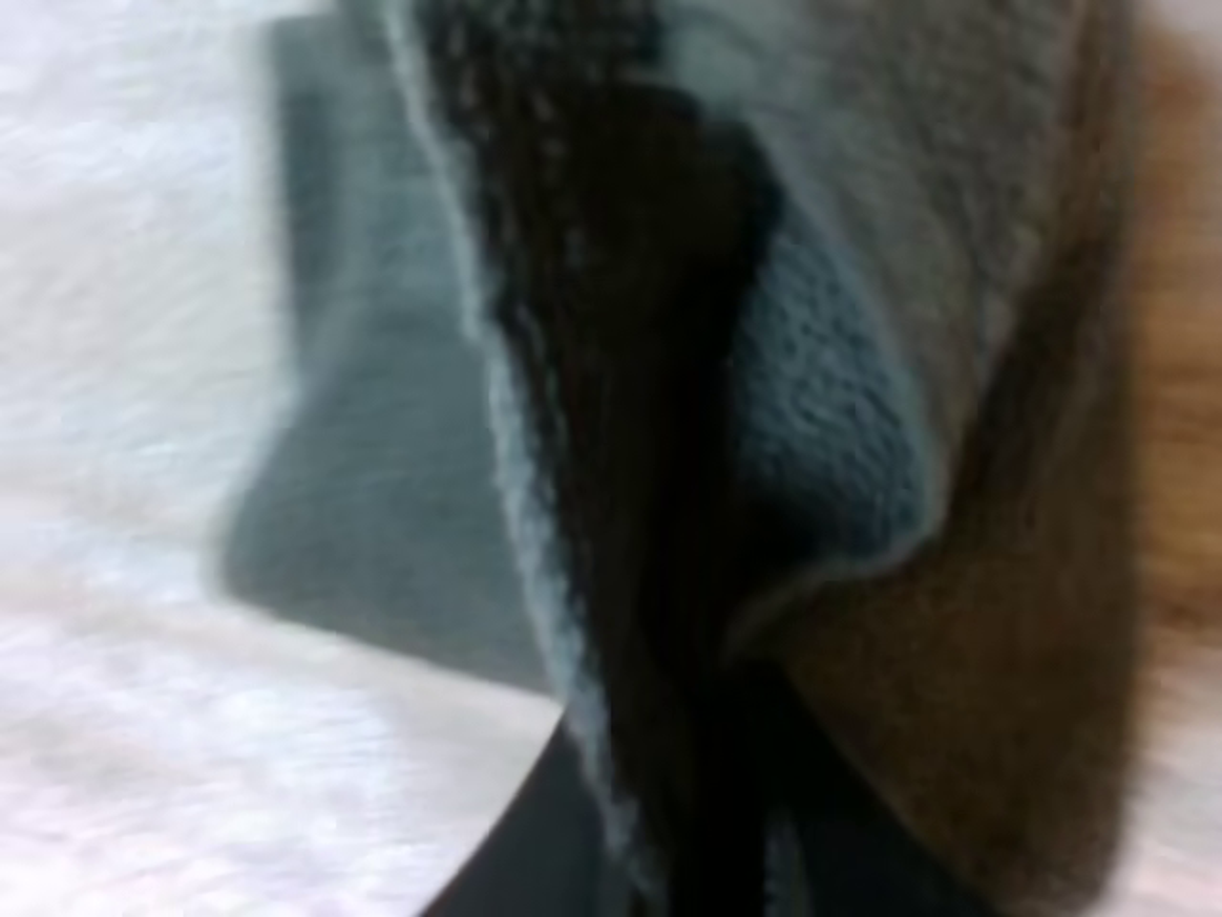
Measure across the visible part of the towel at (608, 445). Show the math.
Physical size ≈ 16.7 cm
Edges: (283, 440), (1085, 454)
Size in pixels = √((1085 - 283)² + (454 - 440)²) = 802 px
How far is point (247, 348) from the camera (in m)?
0.258
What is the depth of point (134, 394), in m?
0.272
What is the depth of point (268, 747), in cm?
27.8
